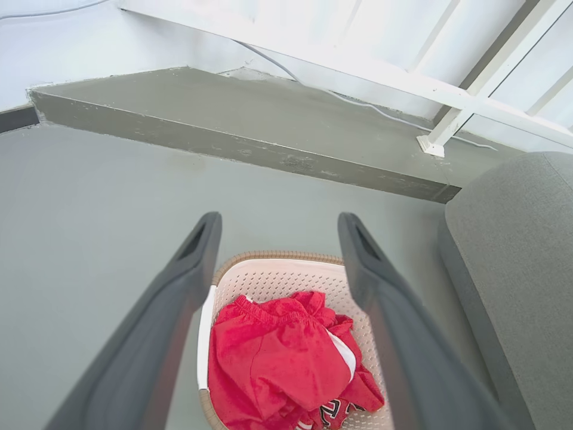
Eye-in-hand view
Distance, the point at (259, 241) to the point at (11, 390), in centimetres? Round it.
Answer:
Straight line: 41 centimetres.
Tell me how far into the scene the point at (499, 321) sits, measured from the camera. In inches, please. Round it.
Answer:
Close to 19 inches.
